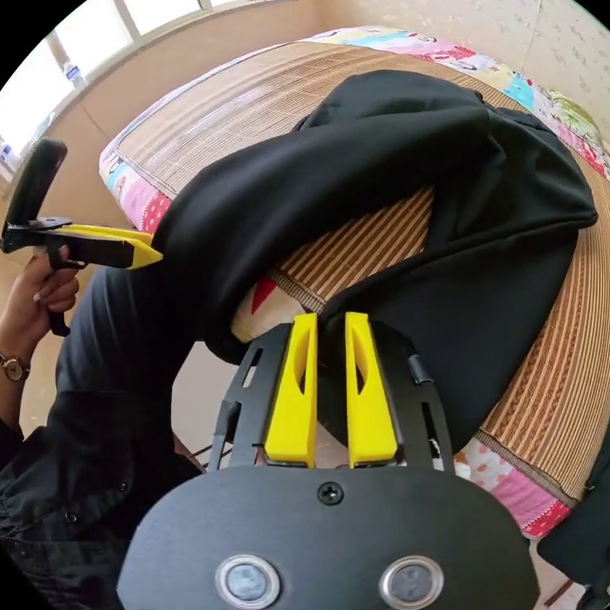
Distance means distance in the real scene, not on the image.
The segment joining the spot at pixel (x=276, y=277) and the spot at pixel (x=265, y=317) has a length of 38 mm.
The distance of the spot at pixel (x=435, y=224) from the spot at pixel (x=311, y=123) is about 217 mm.
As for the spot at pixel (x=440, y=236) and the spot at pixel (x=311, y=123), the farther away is the spot at pixel (x=311, y=123).
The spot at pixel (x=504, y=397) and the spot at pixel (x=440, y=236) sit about 169 mm from each other.
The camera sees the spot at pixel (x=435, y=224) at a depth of 191 mm.
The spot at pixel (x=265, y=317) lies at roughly 208 mm from the camera.
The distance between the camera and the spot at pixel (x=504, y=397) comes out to 145 mm.
